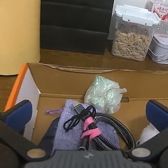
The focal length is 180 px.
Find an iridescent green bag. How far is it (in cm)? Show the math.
Pixel: (102, 92)
Opposite edges: (88, 88), (120, 101)
Size in pixels = sqrt((120 - 88)**2 + (101 - 88)**2) = 35 px
Actual size ~ 5.6 cm
Distance = focal length * actual size / size in pixels = 180 * 5.6 / 35 = 28.8 cm
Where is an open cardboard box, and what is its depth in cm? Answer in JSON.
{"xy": [109, 70], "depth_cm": 29.8}
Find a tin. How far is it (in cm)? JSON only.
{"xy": [167, 48], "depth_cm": 46.7}
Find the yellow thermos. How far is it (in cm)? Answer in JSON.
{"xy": [11, 11], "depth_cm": 29.6}
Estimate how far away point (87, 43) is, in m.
0.47
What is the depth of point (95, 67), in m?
0.44
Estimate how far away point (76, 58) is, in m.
0.46
